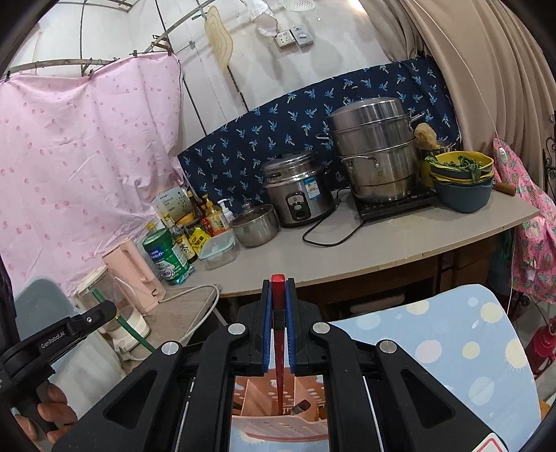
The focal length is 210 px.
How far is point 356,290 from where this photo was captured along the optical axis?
2.101 ft

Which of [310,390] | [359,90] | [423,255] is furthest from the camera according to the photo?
[359,90]

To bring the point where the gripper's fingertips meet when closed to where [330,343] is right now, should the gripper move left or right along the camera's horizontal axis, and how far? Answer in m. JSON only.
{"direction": "right", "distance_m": 0.017}

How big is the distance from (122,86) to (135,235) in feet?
2.495

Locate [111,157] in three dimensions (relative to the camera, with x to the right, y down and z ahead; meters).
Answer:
(-0.746, -0.337, 0.691)

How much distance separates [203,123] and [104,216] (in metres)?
0.763

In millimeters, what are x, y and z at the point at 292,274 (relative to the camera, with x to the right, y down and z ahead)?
(35, 110, 578)

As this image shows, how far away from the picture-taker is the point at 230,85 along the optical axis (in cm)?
94.9

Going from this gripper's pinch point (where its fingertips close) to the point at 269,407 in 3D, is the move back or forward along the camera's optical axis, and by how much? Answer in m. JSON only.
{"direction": "forward", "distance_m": 0.097}

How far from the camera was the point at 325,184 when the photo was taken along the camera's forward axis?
0.803 m

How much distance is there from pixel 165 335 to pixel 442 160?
3.299 ft

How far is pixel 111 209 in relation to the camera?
2.155 feet

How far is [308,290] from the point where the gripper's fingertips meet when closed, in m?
0.570

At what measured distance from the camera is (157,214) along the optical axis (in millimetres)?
973

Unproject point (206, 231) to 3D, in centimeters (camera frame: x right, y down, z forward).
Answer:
(-34.5, -1.2, 98.4)

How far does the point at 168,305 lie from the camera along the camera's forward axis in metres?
0.601

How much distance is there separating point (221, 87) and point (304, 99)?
1.648 feet

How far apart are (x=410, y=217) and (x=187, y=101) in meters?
1.284

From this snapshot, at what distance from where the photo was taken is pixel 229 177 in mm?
1118

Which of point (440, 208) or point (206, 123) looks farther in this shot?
point (206, 123)

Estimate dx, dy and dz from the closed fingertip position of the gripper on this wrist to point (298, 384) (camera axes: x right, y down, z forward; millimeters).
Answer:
(20, 135, 71)

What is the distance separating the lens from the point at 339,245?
2.007 ft

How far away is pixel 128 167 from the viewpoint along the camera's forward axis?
79.1cm

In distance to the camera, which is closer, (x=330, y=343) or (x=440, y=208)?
(x=330, y=343)

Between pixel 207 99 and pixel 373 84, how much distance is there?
88.1 cm

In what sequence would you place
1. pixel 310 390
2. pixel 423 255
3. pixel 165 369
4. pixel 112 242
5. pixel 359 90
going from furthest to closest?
pixel 359 90, pixel 112 242, pixel 423 255, pixel 310 390, pixel 165 369

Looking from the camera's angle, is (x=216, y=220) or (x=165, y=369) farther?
(x=216, y=220)
